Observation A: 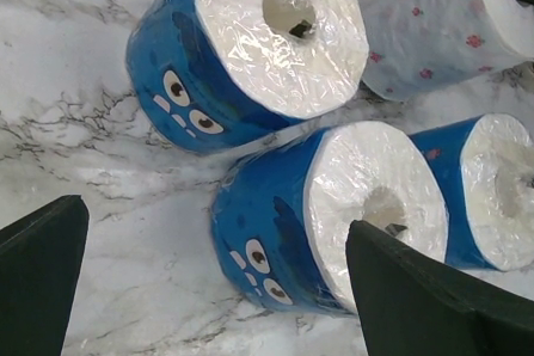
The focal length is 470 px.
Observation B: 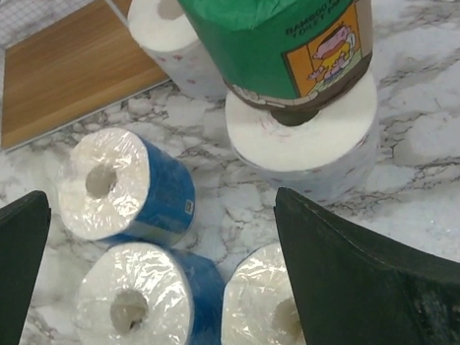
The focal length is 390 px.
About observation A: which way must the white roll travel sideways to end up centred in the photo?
left
